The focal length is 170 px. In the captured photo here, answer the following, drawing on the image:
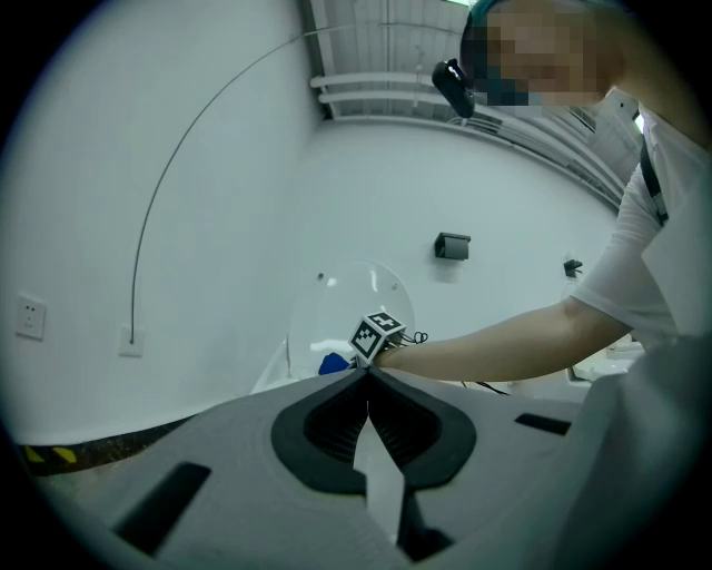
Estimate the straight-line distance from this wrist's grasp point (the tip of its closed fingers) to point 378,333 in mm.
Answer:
174

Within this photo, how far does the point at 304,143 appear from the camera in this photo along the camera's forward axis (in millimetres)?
1194

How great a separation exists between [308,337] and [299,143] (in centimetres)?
154.8

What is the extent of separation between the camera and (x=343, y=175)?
109.4 cm

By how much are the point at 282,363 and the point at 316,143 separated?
1.77m

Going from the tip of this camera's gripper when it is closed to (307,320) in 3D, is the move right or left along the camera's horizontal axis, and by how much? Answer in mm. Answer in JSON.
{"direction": "left", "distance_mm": 161}

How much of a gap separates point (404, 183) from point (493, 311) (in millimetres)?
979

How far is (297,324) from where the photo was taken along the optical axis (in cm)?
46.1

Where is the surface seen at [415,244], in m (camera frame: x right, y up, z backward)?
(0.314, 0.225, -0.902)

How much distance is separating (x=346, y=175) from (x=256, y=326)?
1.16 metres

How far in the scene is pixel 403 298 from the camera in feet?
1.76

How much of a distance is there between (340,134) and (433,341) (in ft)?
6.15

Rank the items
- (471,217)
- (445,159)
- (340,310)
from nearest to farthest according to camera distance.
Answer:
(340,310), (471,217), (445,159)

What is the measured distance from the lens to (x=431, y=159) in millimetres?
1104

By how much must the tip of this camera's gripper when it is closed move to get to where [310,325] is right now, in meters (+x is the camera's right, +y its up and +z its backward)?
(-0.150, -0.068, -0.365)

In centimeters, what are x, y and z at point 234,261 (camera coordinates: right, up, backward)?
(-62.9, 11.8, -72.7)

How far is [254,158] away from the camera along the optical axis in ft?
2.34

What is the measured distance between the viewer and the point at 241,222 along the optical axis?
0.74 meters

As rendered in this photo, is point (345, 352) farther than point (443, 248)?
No

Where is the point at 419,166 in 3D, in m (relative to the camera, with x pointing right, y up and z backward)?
(0.459, 0.898, -1.082)

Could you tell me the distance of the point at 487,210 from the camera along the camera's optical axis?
37.15 inches

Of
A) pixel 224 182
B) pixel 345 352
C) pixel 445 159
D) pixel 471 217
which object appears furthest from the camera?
pixel 445 159

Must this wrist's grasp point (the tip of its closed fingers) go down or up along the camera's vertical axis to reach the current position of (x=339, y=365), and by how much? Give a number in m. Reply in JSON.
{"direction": "down", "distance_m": 0.139}

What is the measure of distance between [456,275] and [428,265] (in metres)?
0.16

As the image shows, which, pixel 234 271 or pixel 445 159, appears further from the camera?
pixel 445 159

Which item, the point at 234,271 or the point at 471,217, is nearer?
the point at 234,271

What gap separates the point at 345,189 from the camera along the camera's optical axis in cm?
104.9
